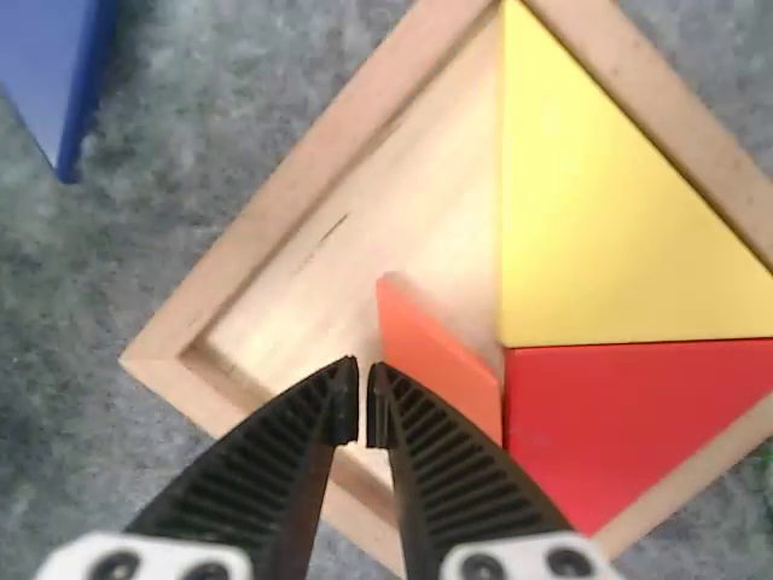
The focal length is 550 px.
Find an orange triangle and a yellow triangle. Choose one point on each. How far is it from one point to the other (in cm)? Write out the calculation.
Orange triangle: pixel (419, 347), depth ~ 12.3 cm
Yellow triangle: pixel (619, 254), depth ~ 11.6 cm
Difference in the image plane ~ 4.6 cm
Depth difference = 12.3 - 11.6 = 0.7 cm
Distance = sqrt(difference in the image plane**2 + depth difference**2) = sqrt(4.6**2 + 0.7**2) = 4.7 cm
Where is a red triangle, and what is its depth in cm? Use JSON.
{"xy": [605, 417], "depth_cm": 12.5}
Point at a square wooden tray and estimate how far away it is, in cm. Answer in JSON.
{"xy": [384, 187], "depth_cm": 12.0}
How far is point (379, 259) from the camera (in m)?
0.124
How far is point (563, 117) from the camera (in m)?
0.110
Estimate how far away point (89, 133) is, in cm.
11.9
